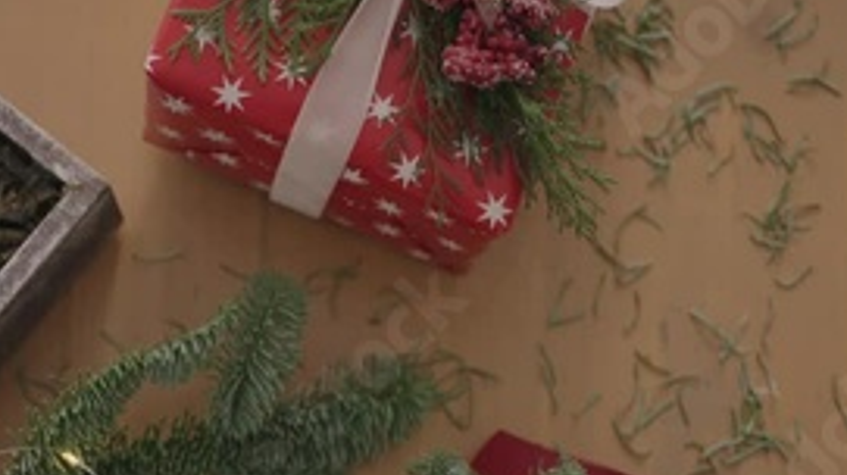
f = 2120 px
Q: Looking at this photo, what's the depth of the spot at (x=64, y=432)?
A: around 36.0 in
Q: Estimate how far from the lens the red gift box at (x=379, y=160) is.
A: around 37.6 in
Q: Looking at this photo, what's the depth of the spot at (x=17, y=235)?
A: around 38.6 in
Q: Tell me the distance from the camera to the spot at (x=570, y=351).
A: around 42.4 in
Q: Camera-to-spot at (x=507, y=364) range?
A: around 42.3 in
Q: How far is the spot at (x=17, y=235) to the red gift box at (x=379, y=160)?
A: around 6.8 in
